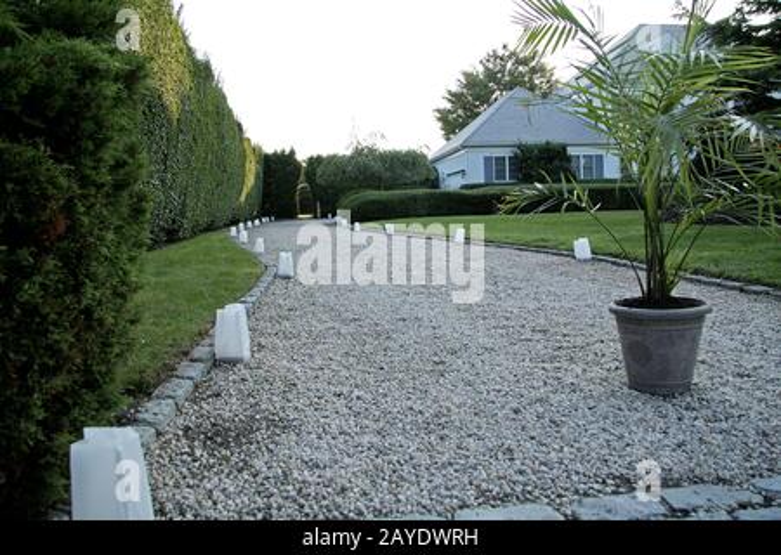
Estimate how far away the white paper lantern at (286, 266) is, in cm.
878.9
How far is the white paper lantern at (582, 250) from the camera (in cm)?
953.9
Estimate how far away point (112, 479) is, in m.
1.92
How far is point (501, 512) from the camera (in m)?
2.22
